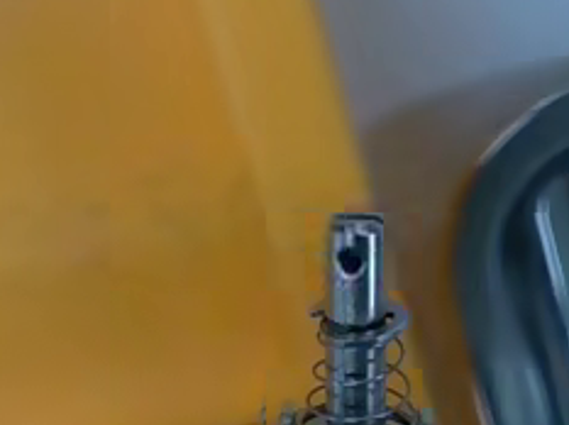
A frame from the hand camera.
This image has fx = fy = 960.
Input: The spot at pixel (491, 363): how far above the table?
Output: 26 millimeters
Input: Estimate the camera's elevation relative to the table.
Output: 206 millimeters
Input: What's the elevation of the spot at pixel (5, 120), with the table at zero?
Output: 0 millimeters
